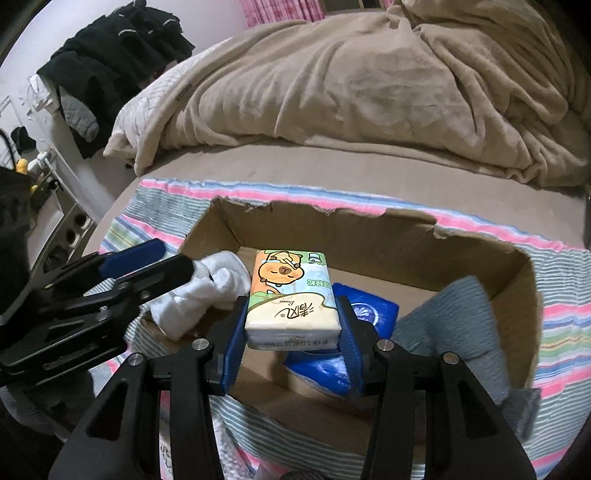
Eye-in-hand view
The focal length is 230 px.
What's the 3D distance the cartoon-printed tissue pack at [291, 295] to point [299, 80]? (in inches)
It's about 13.3 inches.
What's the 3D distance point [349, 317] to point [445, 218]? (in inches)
It's about 6.3 inches.
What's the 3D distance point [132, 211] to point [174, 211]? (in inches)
It's about 3.4 inches.
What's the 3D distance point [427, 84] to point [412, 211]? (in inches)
It's about 9.9 inches.
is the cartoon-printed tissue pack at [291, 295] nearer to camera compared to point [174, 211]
Yes
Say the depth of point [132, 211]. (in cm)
Maybe 31.9 centimetres.
